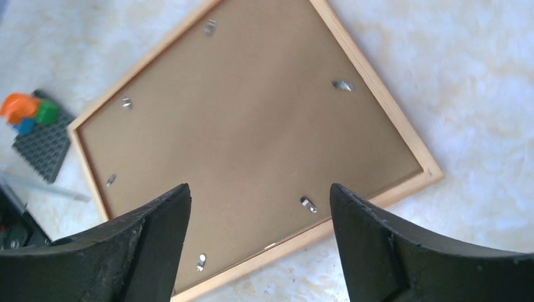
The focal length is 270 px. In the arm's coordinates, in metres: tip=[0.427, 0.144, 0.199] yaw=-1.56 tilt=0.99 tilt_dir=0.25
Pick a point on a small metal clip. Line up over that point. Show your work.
Small metal clip: pixel (305, 201)
Where the gripper would land: (314, 182)
Offset right in the image: about -0.010 m
Offset up in the image: about -0.022 m
Image right, in the arm's axes = (cos(yaw), sin(yaw)) = (cos(-1.56), sin(-1.56)) = (0.011, -1.000)
Image up, in the arm's axes = (-sin(yaw), cos(yaw)) = (1.000, 0.011)
Move = offset right * image right + offset up * image up = -0.010 * (0.011, -1.000) + (-0.022) * (1.000, 0.011) = (-0.022, 0.010) m
New position = tip + move = (0.427, 0.144) + (-0.022, 0.010) = (0.405, 0.154) m
Length of the move = sqrt((-0.022)^2 + 0.010^2) = 0.024 m
Lined up before moving (within 0.02 m)? 0.024 >= 0.02, so no
